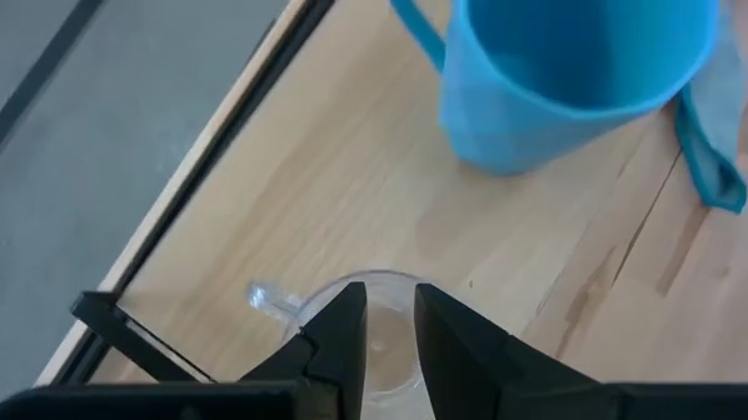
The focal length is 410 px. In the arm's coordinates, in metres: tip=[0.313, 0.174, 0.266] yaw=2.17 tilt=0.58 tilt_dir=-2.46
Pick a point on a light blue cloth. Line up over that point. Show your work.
Light blue cloth: pixel (713, 94)
Going straight down, the gripper lands at: (385, 311)
Gap right in the image ≈ 0.300 m
Gap up in the image ≈ 0.193 m
Image right, in the arm's axes = (cos(yaw), sin(yaw)) = (cos(2.17), sin(2.17)) = (-0.564, 0.826)
Image up, in the arm's axes = (-sin(yaw), cos(yaw)) = (-0.826, -0.564)
Move = gap right · image right + gap up · image up = 0.300 · (-0.564, 0.826) + 0.193 · (-0.826, -0.564) = (-0.329, 0.139) m
New position = tip + move = (0.313, 0.174) + (-0.329, 0.139) = (-0.016, 0.313) m
Length of the move = √((-0.329)² + 0.139²) = 0.357 m
Lined up to begin with (within 0.02 m)? 0.357 ≥ 0.02, so no
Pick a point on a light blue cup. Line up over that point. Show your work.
Light blue cup: pixel (557, 68)
Going straight down, the gripper lands at: (385, 311)
Gap right in the image ≈ 0.090 m
Gap up in the image ≈ 0.121 m
Image right, in the arm's axes = (cos(yaw), sin(yaw)) = (cos(2.17), sin(2.17)) = (-0.564, 0.826)
Image up, in the arm's axes = (-sin(yaw), cos(yaw)) = (-0.826, -0.564)
Move = gap right · image right + gap up · image up = 0.090 · (-0.564, 0.826) + 0.121 · (-0.826, -0.564) = (-0.151, 0.006) m
New position = tip + move = (0.313, 0.174) + (-0.151, 0.006) = (0.162, 0.180) m
Length of the move = √((-0.151)² + 0.006²) = 0.151 m
Lined up to begin with (within 0.02 m)? 0.151 ≥ 0.02, so no
